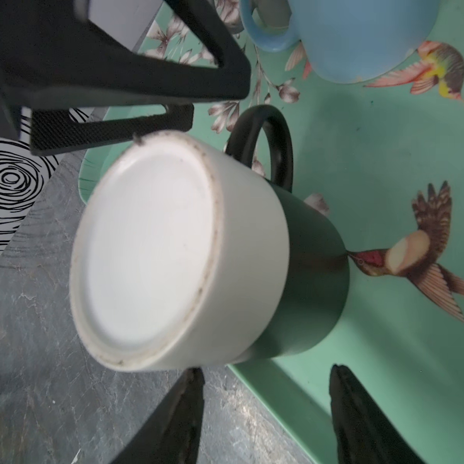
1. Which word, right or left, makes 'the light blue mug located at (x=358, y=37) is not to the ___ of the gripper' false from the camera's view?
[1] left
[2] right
[2] right
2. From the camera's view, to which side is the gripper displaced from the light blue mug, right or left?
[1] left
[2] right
[1] left
